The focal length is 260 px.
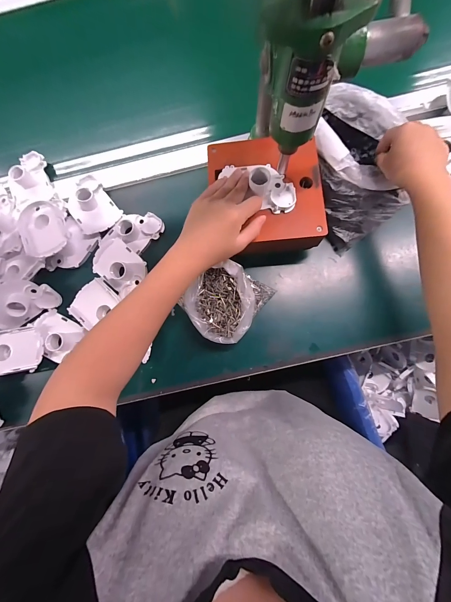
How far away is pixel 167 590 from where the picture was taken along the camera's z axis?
0.184m

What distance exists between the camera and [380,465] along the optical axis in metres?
0.245

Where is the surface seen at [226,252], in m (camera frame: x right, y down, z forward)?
(0.001, -0.058, 0.318)

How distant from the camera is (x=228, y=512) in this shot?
0.230m

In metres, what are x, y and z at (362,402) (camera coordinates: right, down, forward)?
(0.266, 0.198, 0.512)

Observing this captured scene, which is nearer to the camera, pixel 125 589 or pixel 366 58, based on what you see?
pixel 125 589

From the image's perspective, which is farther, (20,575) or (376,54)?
(376,54)

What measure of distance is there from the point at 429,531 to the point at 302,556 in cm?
9.2

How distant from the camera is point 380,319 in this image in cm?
39.2

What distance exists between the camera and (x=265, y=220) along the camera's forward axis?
1.134 feet

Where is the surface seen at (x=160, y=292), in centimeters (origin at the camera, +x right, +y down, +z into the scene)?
(-7.1, -0.9, 29.0)

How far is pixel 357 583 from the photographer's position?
170 mm

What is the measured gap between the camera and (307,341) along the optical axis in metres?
0.391

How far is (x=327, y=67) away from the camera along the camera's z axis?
185 millimetres

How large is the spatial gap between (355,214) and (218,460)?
36.8 centimetres

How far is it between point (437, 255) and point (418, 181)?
91 millimetres

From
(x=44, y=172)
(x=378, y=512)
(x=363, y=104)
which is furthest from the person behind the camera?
(x=44, y=172)

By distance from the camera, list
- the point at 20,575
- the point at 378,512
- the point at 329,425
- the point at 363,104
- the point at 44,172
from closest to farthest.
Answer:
the point at 20,575, the point at 378,512, the point at 329,425, the point at 363,104, the point at 44,172

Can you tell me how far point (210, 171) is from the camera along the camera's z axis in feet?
1.200

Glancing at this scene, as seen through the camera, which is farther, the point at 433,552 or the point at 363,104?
the point at 363,104

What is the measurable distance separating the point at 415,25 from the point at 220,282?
11.75 inches

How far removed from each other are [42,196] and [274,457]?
544 mm

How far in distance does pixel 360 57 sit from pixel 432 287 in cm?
24.7
